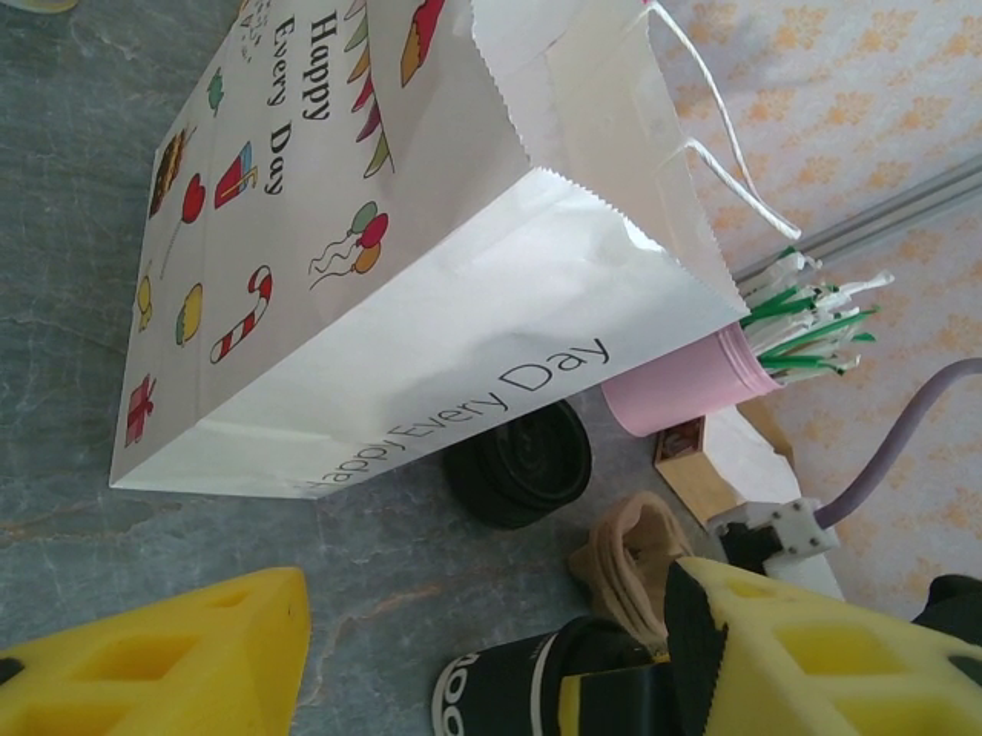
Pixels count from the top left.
How far forward along the tool axis does the paper bag at (x=401, y=256) sit relative to the gripper's fingertips, in m? Round it. Just the number.
0.08
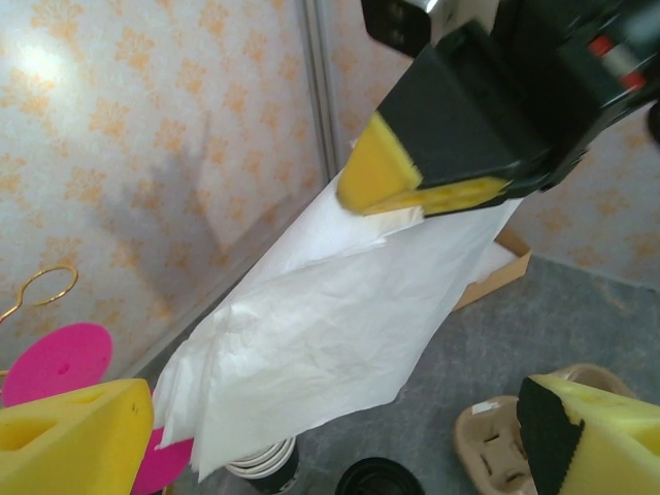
How far forward along the tool axis does the round black lid at (x=369, y=476) sit relative to the gripper's fingertips, in m? Round it. Just the number.
0.21
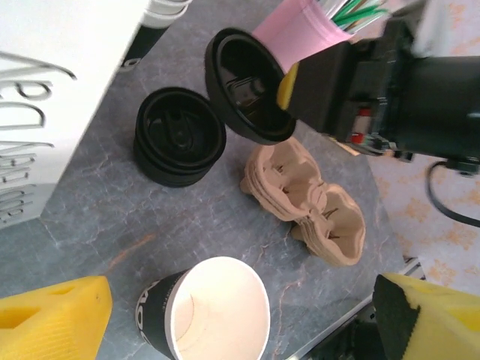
How far forward along the tool axis does the pink cup sit relative to the gripper's fingertips, in m? Round it. Just the number.
0.38
